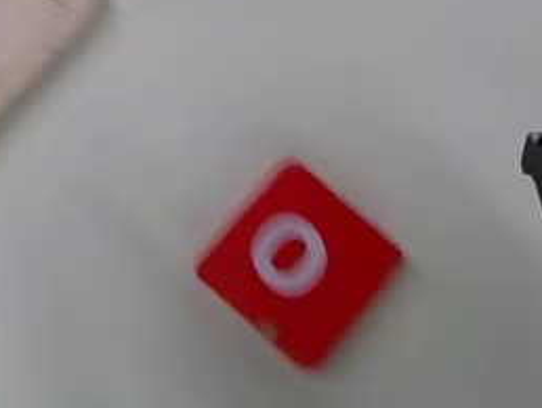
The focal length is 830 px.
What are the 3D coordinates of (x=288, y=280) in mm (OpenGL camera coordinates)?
(3, -16, -186)

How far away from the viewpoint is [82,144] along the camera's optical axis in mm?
196

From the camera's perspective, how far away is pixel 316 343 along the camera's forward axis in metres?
0.186

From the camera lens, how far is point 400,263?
0.208 m

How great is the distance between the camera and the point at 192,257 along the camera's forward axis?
0.199 meters

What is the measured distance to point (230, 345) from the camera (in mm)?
199

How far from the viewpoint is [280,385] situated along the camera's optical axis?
0.658ft

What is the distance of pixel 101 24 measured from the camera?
0.201 metres

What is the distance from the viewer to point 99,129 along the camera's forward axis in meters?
0.198

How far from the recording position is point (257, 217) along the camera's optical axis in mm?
187
